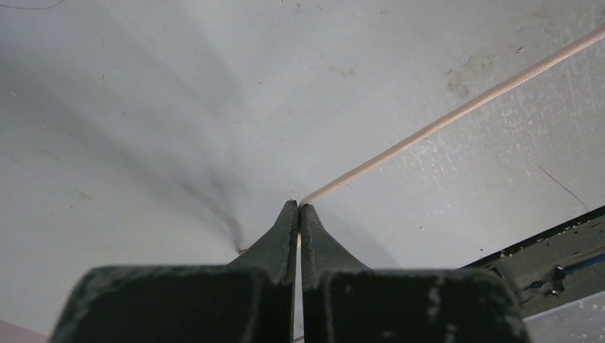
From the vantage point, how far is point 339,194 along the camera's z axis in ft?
0.664

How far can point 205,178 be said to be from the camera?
18.7 cm

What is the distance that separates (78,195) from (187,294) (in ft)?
0.658

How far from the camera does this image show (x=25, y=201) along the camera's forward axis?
0.186 m

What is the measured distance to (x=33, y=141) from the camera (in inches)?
6.44

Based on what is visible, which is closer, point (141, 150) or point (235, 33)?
point (235, 33)

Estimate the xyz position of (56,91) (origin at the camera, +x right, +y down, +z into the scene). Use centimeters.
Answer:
(-12.2, -4.0, 14.9)

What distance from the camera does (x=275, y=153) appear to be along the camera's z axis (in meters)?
0.180

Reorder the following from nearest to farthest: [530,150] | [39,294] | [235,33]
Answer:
[235,33]
[530,150]
[39,294]

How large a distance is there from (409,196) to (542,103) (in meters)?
0.092

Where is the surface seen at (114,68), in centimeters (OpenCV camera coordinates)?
(-9.1, -5.0, 14.5)

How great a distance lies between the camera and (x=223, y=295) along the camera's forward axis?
32mm

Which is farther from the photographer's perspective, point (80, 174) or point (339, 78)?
point (80, 174)

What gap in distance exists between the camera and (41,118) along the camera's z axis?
157mm

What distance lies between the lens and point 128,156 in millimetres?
174

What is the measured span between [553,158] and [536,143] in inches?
0.85

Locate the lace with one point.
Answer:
[456, 114]

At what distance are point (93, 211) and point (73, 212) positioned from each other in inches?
0.51
